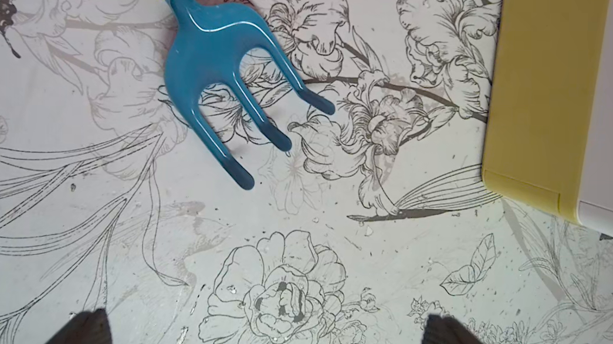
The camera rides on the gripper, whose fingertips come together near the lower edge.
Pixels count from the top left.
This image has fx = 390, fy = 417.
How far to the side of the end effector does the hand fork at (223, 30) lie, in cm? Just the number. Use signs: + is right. -2.7
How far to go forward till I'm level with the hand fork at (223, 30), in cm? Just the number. 16.0
